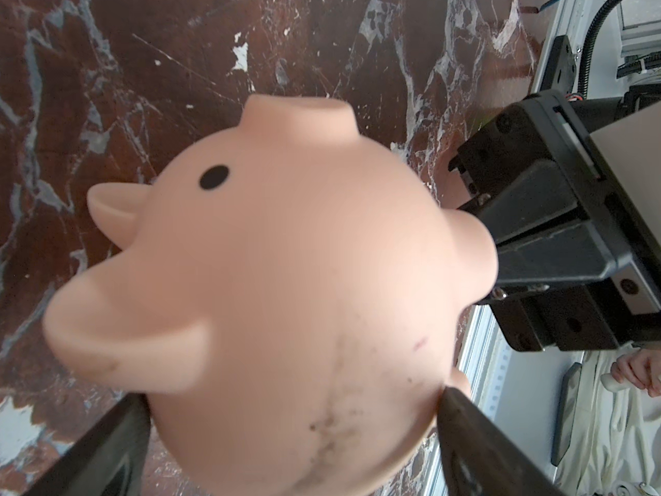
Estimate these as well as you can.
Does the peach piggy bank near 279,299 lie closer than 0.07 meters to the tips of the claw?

Yes.

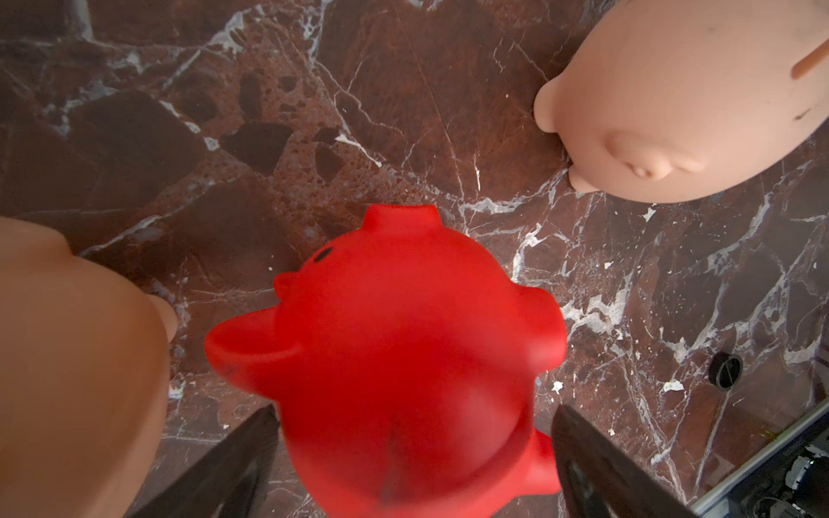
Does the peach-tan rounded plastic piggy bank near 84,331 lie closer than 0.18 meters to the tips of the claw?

Yes.

